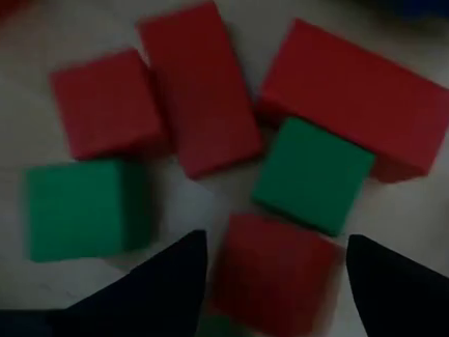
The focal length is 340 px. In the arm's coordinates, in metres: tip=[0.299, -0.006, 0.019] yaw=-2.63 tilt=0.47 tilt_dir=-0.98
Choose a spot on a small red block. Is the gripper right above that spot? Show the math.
Small red block: at (277, 264)
Spot straight below the gripper: (280, 245)
Error right in the picture: about -0.001 m
Error up in the picture: about -0.006 m
Picture right, in the arm's axes = (cos(yaw), sin(yaw)) = (cos(-2.63), sin(-2.63)) = (-0.872, -0.490)
Picture up, in the arm's axes = (-sin(yaw), cos(yaw)) = (0.490, -0.872)
Move = error right * picture right + error up * picture up = -0.001 * (-0.872, -0.490) + (-0.006) * (0.490, -0.872) = (-0.002, 0.006) m
New position = tip + move = (0.299, -0.006) + (-0.002, 0.006) = (0.297, 0.000) m
Length of the move = sqrt((-0.002)^2 + 0.006^2) = 0.006 m
Lined up (within 0.02 m)? 0.006 < 0.02, so yes
